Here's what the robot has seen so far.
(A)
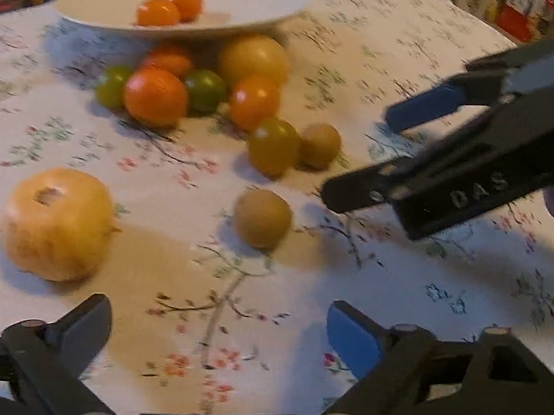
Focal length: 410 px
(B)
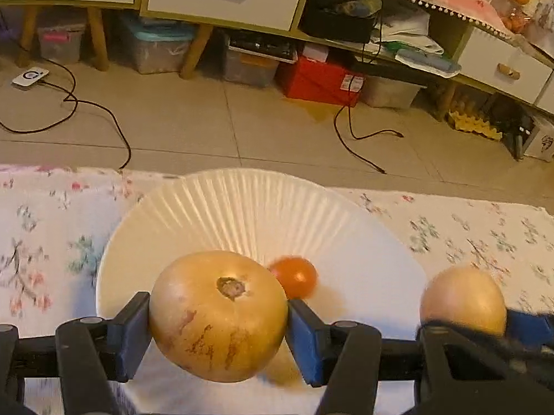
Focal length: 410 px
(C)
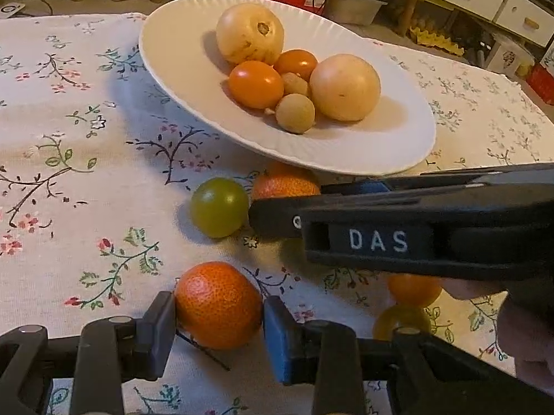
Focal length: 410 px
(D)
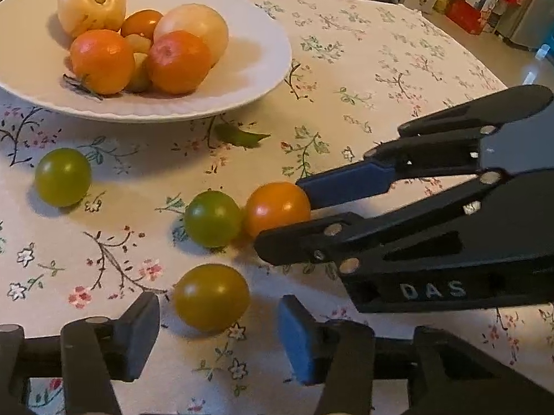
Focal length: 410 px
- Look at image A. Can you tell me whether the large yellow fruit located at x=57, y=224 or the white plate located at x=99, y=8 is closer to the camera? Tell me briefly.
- Pretty sure it's the large yellow fruit.
